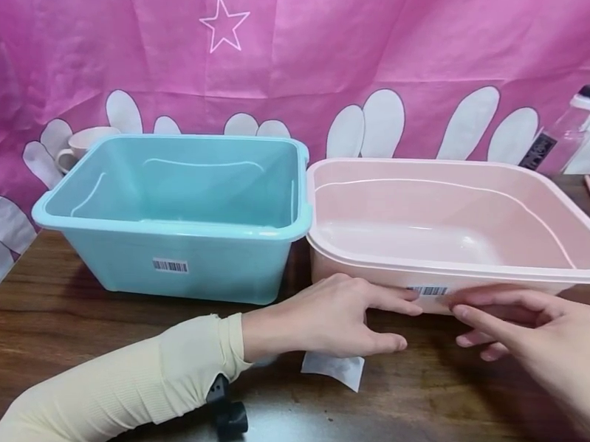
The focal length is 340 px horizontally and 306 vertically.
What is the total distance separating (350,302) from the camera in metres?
0.297

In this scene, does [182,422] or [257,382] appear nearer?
[182,422]

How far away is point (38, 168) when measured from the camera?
18.97 inches

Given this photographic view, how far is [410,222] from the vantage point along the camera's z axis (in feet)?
1.706

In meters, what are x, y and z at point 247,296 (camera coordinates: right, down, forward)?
(-0.058, 0.103, 0.412)

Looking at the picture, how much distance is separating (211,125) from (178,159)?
15.2cm

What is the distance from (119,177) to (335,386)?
397mm

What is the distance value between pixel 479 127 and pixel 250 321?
57.1 cm

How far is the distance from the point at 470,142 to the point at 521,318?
416 mm

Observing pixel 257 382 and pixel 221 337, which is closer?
pixel 221 337

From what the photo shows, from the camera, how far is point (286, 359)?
37.9 cm

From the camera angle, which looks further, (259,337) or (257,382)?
(257,382)

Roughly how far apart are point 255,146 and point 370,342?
29.6cm

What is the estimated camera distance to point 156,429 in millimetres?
291

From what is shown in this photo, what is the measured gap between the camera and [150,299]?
0.416 meters

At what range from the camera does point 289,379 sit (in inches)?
14.09

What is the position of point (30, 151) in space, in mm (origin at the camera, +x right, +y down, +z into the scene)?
(-412, -123, 468)

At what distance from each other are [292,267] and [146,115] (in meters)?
0.401

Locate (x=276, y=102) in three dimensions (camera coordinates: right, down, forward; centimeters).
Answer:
(-3.2, -21.2, 56.1)

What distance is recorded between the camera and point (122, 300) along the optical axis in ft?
1.337

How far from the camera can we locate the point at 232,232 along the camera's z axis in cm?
34.4
